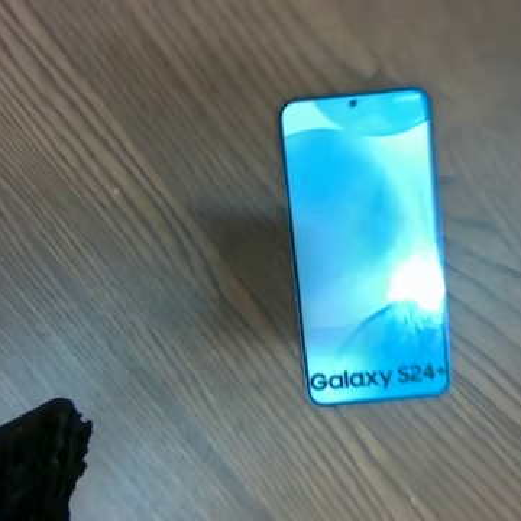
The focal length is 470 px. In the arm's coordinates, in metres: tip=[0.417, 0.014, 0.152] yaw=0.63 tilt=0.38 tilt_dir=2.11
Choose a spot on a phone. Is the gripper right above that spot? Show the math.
Phone: at (358, 136)
Where the gripper would land: (300, 303)
Offset right in the picture ~ 0.027 m
Offset up in the picture ~ 0.084 m
Picture right, in the arm's axes = (cos(yaw), sin(yaw)) = (cos(0.63), sin(0.63)) = (0.808, 0.589)
Picture up, in the arm's axes = (-sin(yaw), cos(yaw)) = (-0.589, 0.808)
Move = offset right * picture right + offset up * picture up = 0.027 * (0.808, 0.589) + 0.084 * (-0.589, 0.808) = (-0.028, 0.084) m
Goal = tip + move = (0.417, 0.014) + (-0.028, 0.084) = (0.389, 0.098) m
Distance to move = sqrt((-0.028)**2 + 0.084**2) = 0.089 m
Lined up (within 0.02 m)? 0.089 >= 0.02, so no
